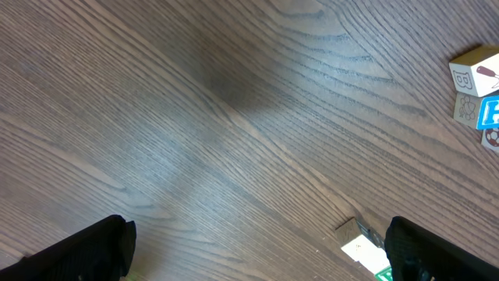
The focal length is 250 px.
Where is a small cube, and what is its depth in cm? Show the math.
Location: (475, 66)
Endpoints: (474, 50), (474, 95)
Span in pixels = 95 − 50 = 45 px
Real span ≈ 4.0 cm
Depth = focal length × real span ÷ span in pixels = 250 × 4.0 ÷ 45 = 22.2 cm
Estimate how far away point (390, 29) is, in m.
0.226
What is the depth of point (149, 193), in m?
0.307
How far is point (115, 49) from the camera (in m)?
0.243
